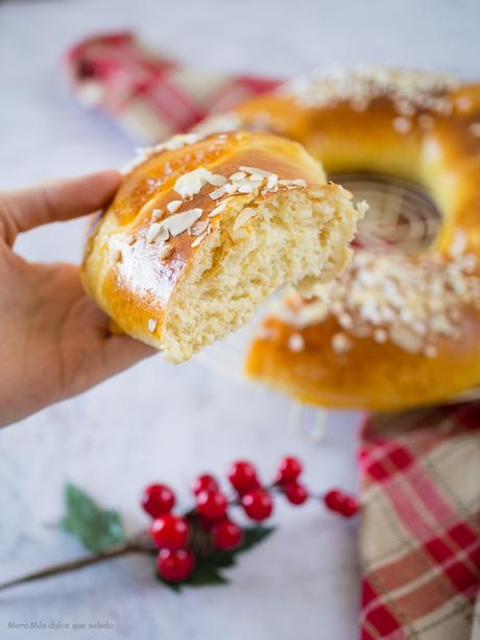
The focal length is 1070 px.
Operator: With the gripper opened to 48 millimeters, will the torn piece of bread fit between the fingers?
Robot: No
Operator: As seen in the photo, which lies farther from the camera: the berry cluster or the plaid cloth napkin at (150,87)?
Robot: plaid cloth napkin
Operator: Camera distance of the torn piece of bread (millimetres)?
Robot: 415
